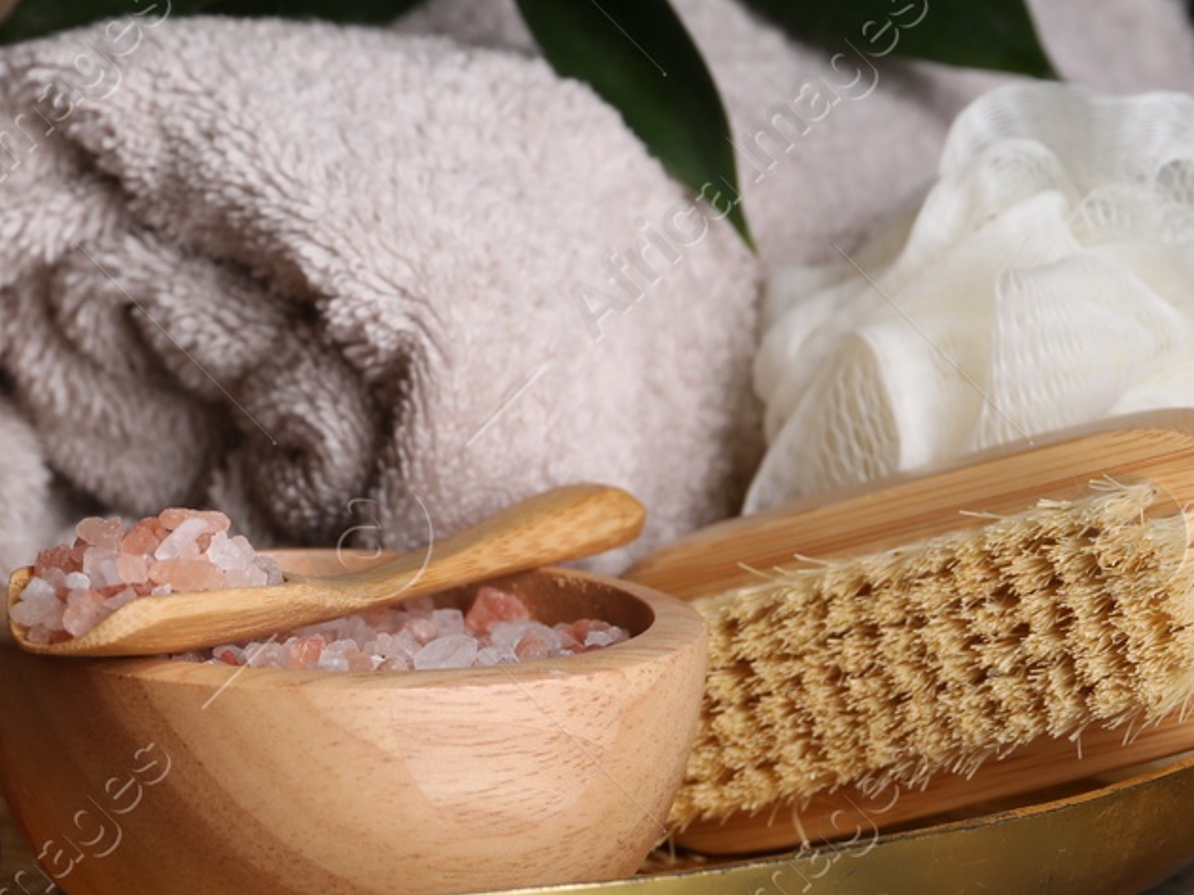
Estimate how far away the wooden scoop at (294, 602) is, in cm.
93.3
